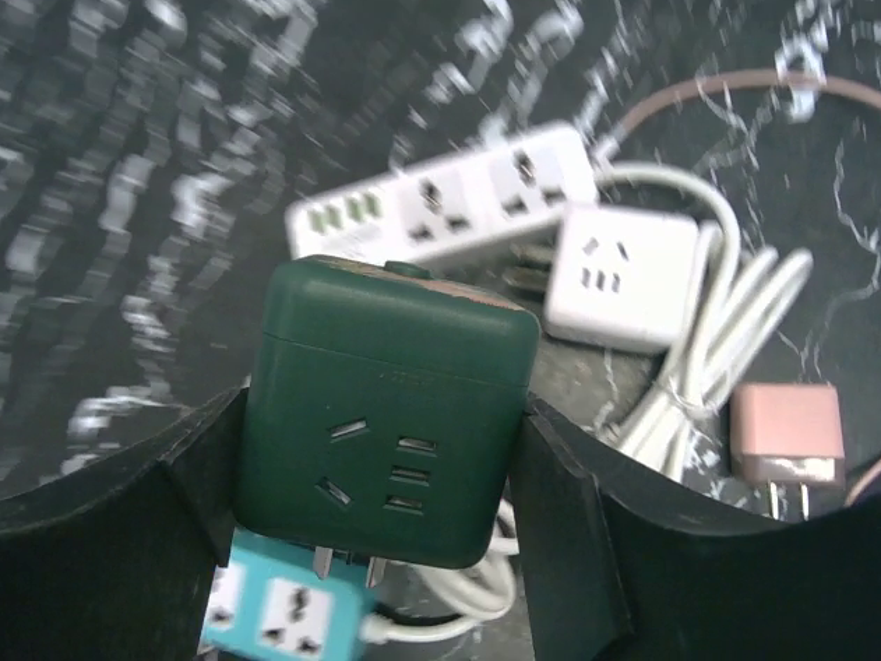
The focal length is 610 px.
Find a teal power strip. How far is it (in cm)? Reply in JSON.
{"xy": [286, 615], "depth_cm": 29.9}
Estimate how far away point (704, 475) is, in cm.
29.5
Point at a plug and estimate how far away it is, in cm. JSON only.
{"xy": [623, 282], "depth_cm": 26.3}
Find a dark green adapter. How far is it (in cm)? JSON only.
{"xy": [397, 350], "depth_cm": 11.8}
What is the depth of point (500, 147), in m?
0.311
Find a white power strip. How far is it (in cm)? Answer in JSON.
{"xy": [434, 214], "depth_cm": 31.3}
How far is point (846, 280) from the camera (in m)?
0.293
